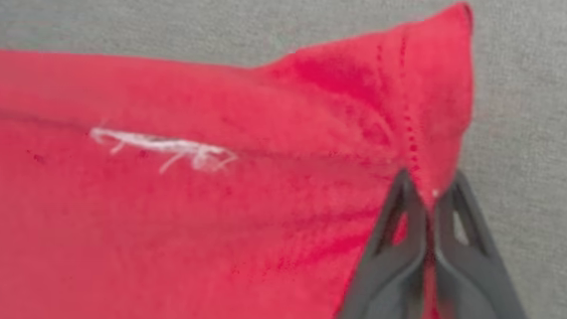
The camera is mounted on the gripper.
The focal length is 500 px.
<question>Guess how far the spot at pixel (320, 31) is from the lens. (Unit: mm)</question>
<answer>293 mm</answer>
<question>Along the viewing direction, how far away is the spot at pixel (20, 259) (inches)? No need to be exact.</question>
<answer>10 in</answer>
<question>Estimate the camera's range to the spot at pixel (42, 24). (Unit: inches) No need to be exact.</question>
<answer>14 in</answer>
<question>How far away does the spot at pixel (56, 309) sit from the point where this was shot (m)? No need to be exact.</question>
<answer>0.24 m</answer>
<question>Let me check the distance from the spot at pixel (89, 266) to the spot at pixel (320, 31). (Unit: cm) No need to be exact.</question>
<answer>17 cm</answer>
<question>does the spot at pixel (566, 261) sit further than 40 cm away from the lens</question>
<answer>No</answer>
